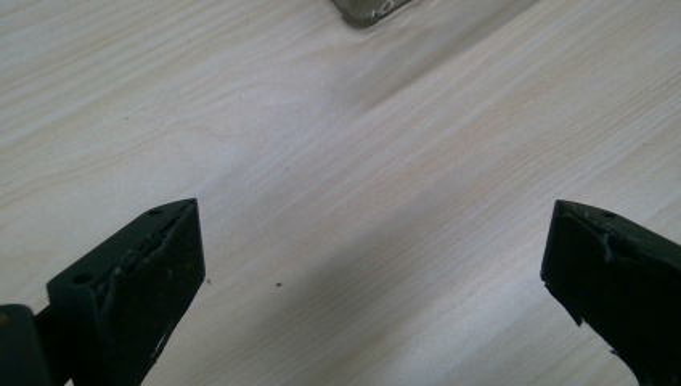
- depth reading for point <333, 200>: 155 millimetres.
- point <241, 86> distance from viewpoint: 166 millimetres.
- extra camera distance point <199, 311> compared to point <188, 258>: 61 millimetres.
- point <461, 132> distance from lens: 163 millimetres.
